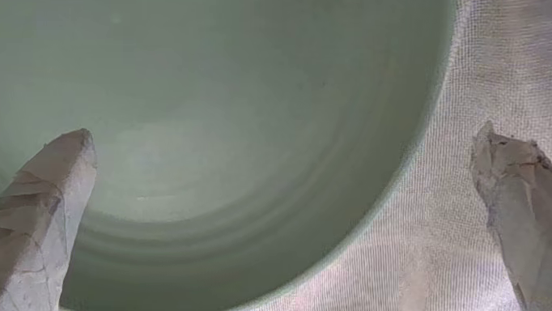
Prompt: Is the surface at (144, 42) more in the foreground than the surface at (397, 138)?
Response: Nope.

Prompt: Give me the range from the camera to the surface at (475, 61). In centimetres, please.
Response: 14.6 cm.

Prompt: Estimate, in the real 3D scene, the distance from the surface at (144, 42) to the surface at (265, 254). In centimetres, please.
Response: 8.1 cm.

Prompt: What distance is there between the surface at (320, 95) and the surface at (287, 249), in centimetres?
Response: 4.9 cm.

